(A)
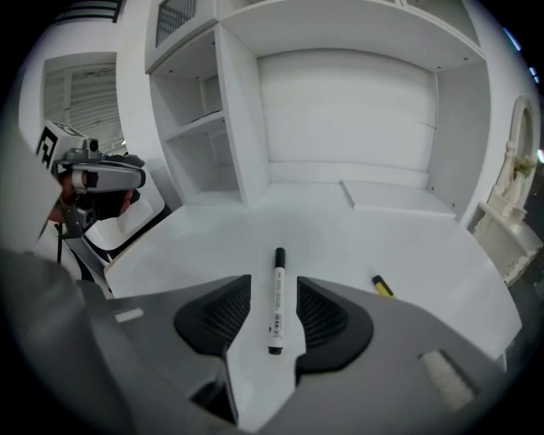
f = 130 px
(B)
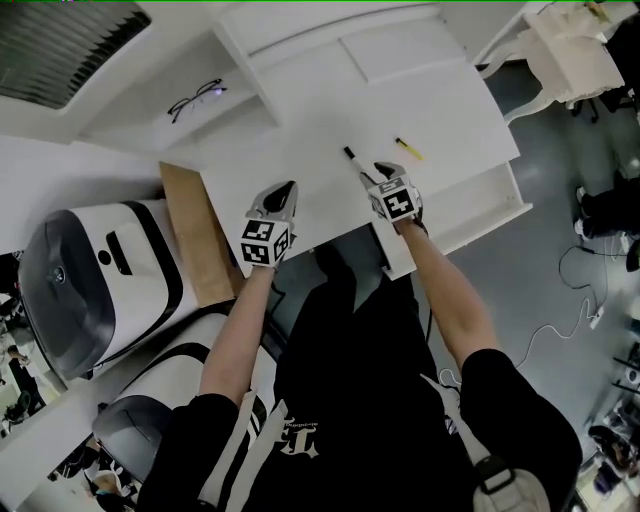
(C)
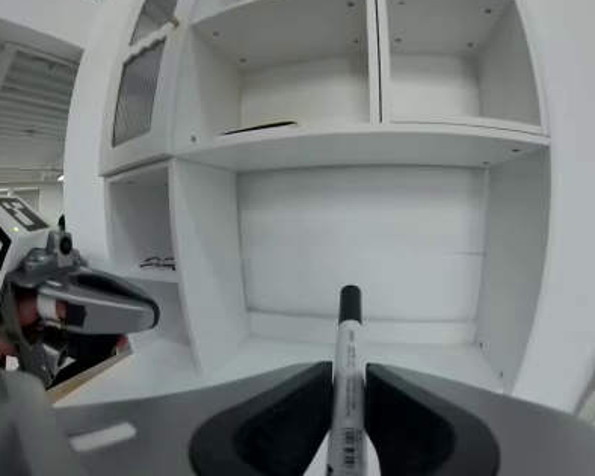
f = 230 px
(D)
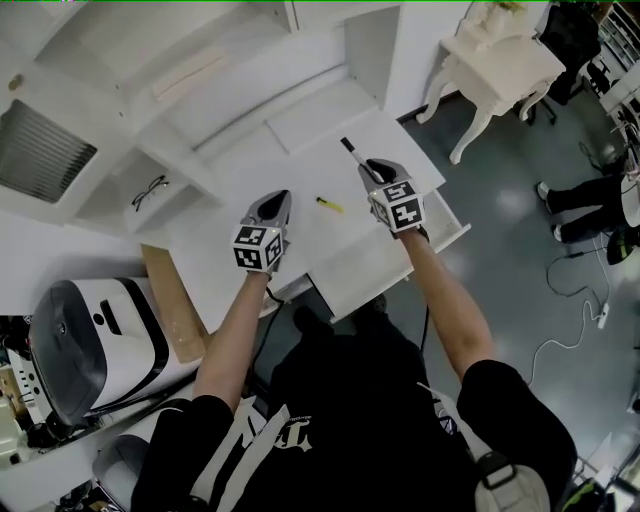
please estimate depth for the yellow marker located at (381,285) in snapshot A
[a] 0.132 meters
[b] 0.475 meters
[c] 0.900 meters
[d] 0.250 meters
a
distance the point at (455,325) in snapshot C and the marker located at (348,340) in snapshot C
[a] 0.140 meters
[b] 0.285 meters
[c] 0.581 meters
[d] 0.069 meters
c
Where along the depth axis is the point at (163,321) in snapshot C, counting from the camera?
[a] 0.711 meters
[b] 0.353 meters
a
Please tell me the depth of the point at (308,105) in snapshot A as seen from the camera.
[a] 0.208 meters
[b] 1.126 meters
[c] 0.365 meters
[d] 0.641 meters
c
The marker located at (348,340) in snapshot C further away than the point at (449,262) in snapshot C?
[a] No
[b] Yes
a
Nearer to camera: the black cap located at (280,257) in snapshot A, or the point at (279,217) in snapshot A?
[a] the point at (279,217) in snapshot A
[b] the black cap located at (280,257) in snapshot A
b
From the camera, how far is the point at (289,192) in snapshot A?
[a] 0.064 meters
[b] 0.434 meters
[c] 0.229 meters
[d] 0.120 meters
b
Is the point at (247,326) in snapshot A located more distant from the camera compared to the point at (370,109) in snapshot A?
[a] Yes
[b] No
b
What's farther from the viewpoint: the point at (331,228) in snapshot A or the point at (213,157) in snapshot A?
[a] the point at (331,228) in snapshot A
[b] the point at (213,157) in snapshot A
b
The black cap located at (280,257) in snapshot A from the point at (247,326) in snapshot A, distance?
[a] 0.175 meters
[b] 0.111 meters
b
